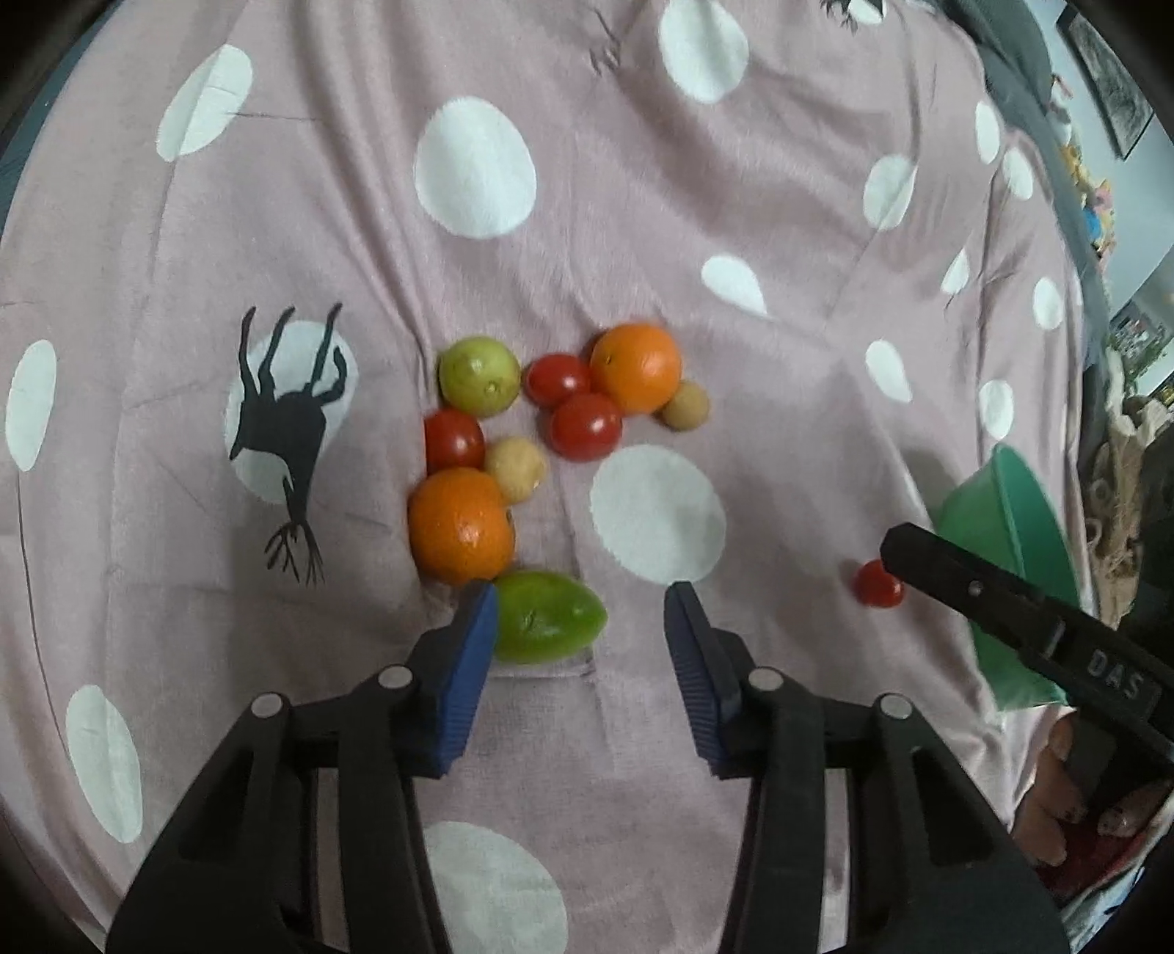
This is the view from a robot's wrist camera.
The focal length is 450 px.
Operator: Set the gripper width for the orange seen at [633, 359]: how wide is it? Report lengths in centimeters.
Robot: It's about 4.4 centimeters across.
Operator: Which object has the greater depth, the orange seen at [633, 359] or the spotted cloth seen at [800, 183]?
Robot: The spotted cloth is the more distant one.
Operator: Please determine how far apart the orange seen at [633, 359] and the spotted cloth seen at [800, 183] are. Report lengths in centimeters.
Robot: The distance is about 20.9 centimeters.
